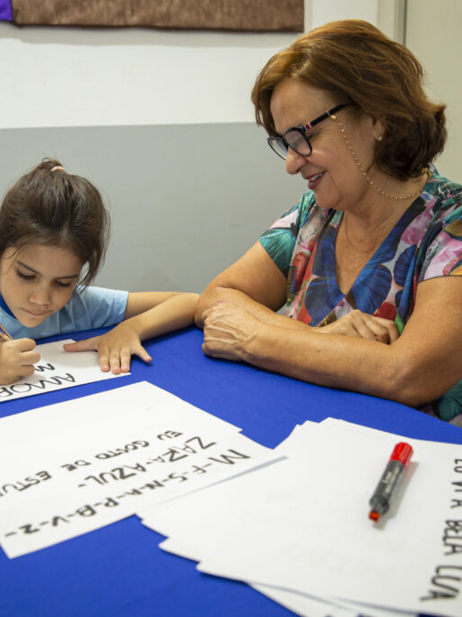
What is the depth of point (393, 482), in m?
0.696
